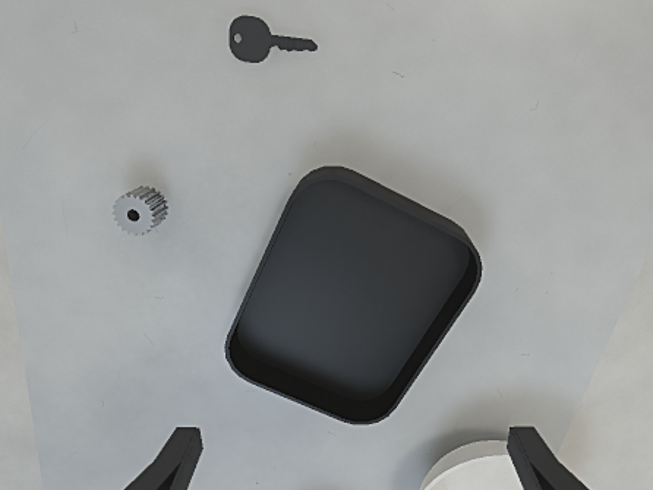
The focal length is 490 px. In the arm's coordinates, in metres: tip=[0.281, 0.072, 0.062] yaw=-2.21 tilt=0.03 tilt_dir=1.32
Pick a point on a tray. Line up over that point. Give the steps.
Tray: at (352, 297)
Going straight down, the gripper lands at: (357, 283)
Gap right in the picture ~ -0.003 m
Gap up in the picture ~ -0.009 m
Picture right, in the arm's axes = (cos(yaw), sin(yaw)) = (cos(-2.21), sin(-2.21)) = (-0.597, -0.803)
Picture up, in the arm's axes = (-sin(yaw), cos(yaw)) = (0.803, -0.597)
Move = gap right * picture right + gap up * picture up = -0.003 * (-0.597, -0.803) + (-0.009) * (0.803, -0.597) = (-0.005, 0.008) m
Target = tip + move = (0.281, 0.072) + (-0.005, 0.008) = (0.276, 0.080) m
Distance to move = sqrt((-0.005)**2 + 0.008**2) = 0.009 m
Lined up to begin with (within 0.02 m)? 0.009 < 0.02, so yes
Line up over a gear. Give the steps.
Gear: at (139, 211)
Going straight down, the gripper lands at: (357, 283)
Gap right in the picture ~ -0.111 m
Gap up in the picture ~ 0.048 m
Picture right, in the arm's axes = (cos(yaw), sin(yaw)) = (cos(-2.21), sin(-2.21)) = (-0.597, -0.803)
Picture up, in the arm's axes = (-sin(yaw), cos(yaw)) = (0.803, -0.597)
Move = gap right * picture right + gap up * picture up = -0.111 * (-0.597, -0.803) + 0.048 * (0.803, -0.597) = (0.105, 0.060) m
Target = tip + move = (0.281, 0.072) + (0.105, 0.060) = (0.386, 0.132) m
Distance to move = sqrt(0.105**2 + 0.060**2) = 0.121 m
Lined up to begin with (within 0.02 m)? 0.121 >= 0.02, so no
